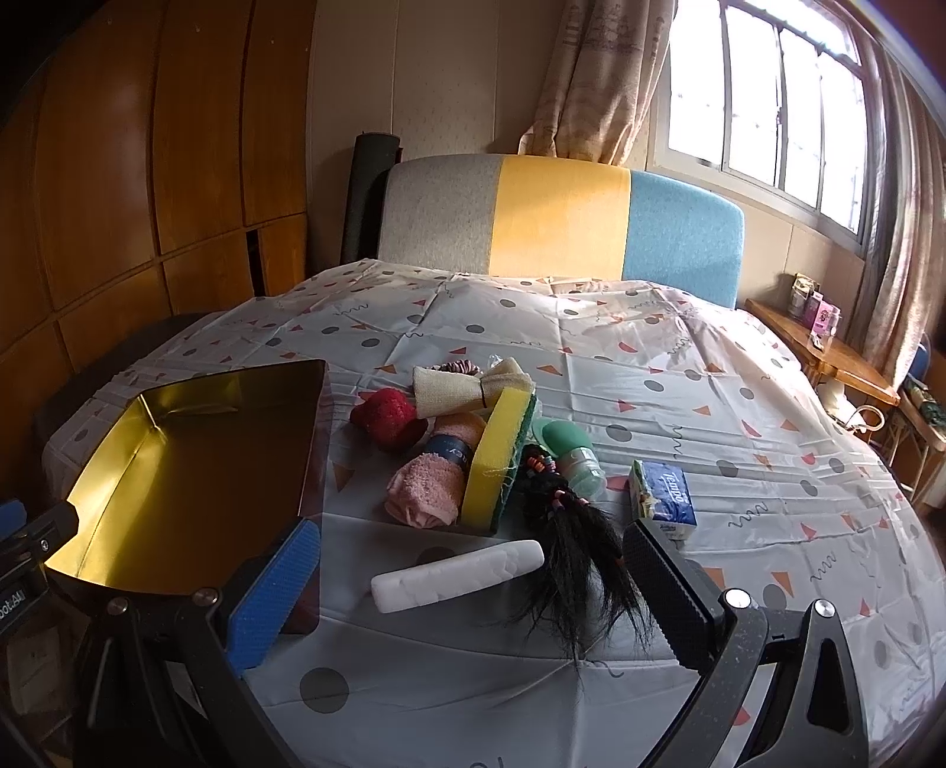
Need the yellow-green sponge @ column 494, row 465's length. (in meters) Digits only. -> 0.12
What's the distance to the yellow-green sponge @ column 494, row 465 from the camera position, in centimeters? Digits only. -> 23
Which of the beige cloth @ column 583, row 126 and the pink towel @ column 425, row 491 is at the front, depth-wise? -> pink towel
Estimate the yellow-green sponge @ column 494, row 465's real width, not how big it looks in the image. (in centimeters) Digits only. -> 3
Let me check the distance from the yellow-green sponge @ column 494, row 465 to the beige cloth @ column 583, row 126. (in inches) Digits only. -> 45
